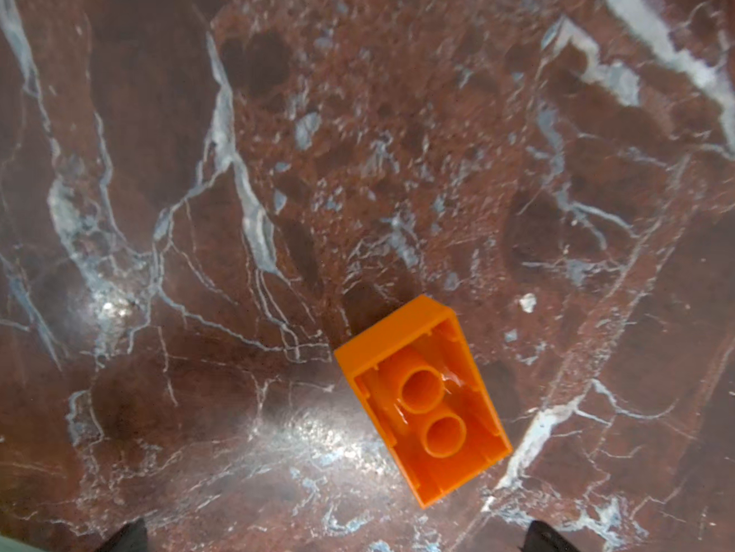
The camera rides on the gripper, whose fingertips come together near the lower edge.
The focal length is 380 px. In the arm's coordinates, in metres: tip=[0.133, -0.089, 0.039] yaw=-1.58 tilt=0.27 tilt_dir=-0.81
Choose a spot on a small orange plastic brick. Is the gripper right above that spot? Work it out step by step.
Small orange plastic brick: pixel (408, 366)
Going straight down, the gripper lands at: (309, 460)
Offset right in the picture ≈ 0.023 m
Offset up in the picture ≈ 0.038 m
Picture right, in the arm's axes = (cos(yaw), sin(yaw)) = (cos(-1.58), sin(-1.58)) = (-0.009, -1.000)
Picture up, in the arm's axes = (-sin(yaw), cos(yaw)) = (1.000, -0.009)
Move = offset right * picture right + offset up * picture up = 0.023 * (-0.009, -1.000) + 0.038 * (1.000, -0.009) = (0.038, -0.023) m
Target = tip + move = (0.133, -0.089) + (0.038, -0.023) = (0.171, -0.112) m
Distance to move = sqrt(0.038^2 + (-0.023)^2) = 0.044 m
Lined up (within 0.02 m)? 0.044 >= 0.02, so no
